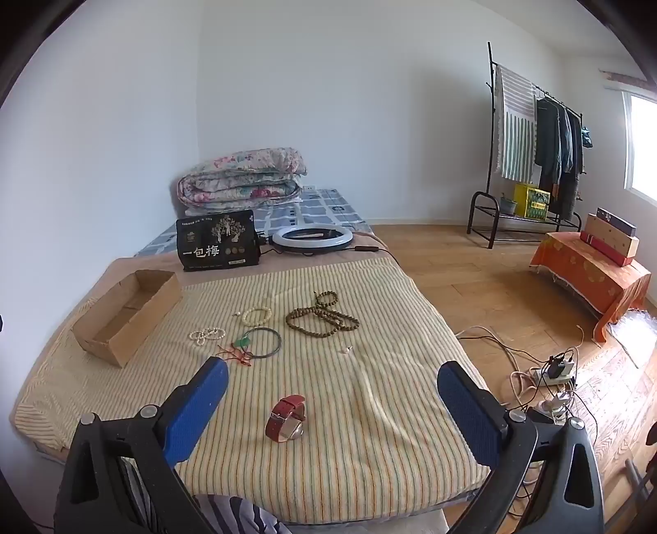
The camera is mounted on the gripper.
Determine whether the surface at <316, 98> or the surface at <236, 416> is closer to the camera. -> The surface at <236, 416>
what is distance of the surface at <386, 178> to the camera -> 1.81 m
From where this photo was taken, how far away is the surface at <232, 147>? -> 1.53 m
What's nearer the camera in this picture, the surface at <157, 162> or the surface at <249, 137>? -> The surface at <157, 162>
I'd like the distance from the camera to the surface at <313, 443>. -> 0.26 m
